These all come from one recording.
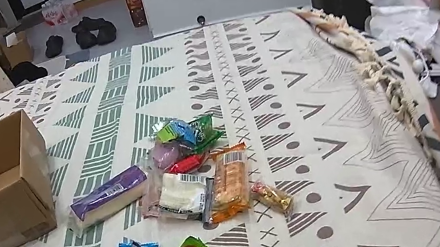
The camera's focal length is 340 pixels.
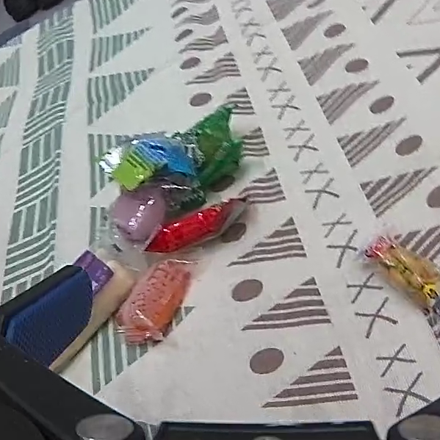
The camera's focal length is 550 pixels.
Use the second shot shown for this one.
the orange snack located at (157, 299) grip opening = 29 mm
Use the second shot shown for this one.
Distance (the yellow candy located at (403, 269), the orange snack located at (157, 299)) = 140 mm
